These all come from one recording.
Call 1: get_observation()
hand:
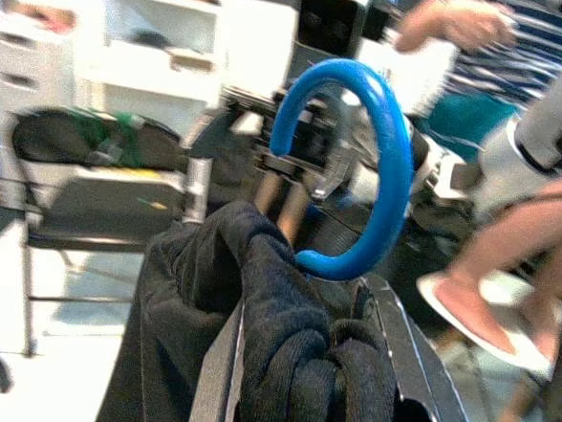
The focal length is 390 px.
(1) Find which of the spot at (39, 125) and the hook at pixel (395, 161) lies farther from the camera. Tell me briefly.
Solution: The farther one is the spot at (39, 125).
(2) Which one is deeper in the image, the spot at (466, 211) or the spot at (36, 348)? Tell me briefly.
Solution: The spot at (36, 348) is the farther one.
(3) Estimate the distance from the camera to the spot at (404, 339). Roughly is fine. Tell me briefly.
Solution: The depth is 3 in.
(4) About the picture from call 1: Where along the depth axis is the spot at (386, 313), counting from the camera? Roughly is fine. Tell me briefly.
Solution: 3 in, roughly.
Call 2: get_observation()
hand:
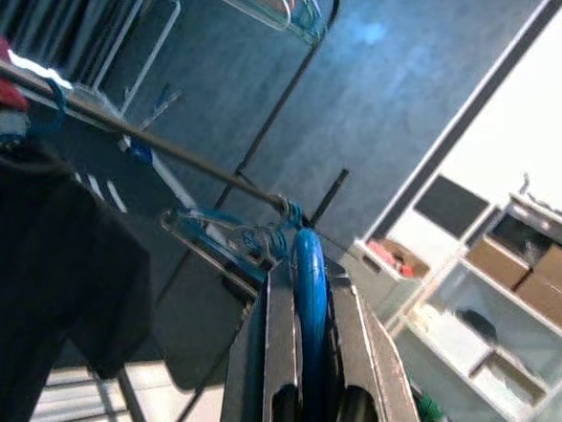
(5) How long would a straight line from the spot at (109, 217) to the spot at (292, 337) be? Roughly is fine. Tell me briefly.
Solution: They're about 15 in apart.
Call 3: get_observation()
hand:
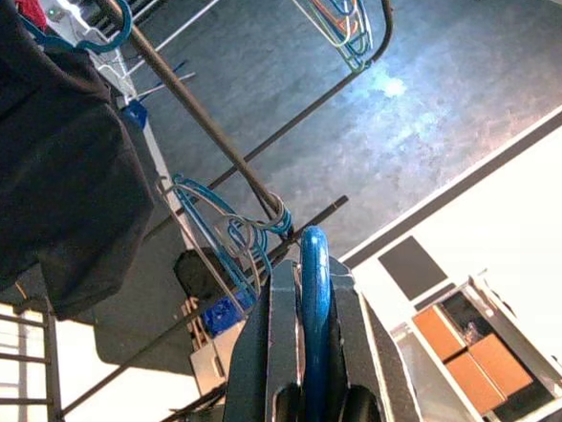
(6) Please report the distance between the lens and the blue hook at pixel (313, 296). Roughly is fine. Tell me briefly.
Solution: Maybe 3 in.
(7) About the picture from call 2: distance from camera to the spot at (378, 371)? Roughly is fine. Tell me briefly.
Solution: Around 3 in.
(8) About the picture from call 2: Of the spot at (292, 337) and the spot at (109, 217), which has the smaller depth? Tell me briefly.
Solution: The spot at (292, 337) is the nearer one.
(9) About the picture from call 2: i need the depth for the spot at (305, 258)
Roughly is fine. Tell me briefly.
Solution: Depth: 3 in.
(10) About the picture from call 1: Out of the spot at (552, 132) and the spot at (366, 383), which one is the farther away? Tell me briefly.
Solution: The spot at (552, 132), I'd say.
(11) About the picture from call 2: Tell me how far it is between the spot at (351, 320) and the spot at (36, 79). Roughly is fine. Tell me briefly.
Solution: Best guess: 16 in.
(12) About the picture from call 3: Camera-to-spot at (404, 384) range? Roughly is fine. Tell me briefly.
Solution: About 3 in.
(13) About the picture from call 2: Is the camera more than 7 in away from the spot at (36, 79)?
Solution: Yes.
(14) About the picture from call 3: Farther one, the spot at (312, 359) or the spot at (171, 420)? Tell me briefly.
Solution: That's the spot at (171, 420).
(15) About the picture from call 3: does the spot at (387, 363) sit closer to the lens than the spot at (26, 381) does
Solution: Yes.
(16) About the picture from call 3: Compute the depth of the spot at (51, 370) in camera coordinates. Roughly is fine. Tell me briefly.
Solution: Close to 44 in.
